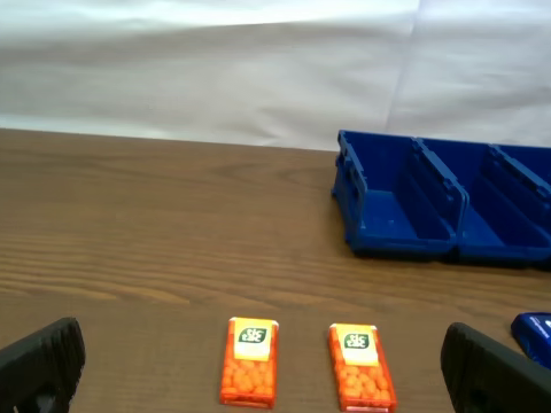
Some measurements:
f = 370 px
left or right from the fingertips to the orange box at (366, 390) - right
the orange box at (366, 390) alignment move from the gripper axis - right 0.069 metres, down 0.148 metres
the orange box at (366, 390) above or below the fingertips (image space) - below
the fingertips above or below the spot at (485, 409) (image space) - above
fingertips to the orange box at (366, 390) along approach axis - 0.102 metres
